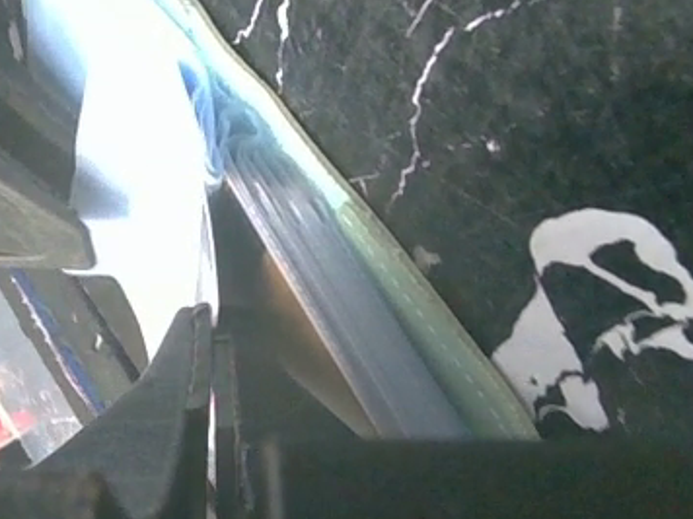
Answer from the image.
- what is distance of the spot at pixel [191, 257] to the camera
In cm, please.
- 16.9 centimetres.
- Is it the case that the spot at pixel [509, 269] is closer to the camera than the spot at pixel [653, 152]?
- No.
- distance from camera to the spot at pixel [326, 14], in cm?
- 11.7 centimetres.
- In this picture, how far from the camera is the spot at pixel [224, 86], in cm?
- 14.2 centimetres.
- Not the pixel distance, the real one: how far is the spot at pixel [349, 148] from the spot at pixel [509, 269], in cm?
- 3.1 centimetres.
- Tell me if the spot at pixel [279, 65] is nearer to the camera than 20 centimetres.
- Yes.
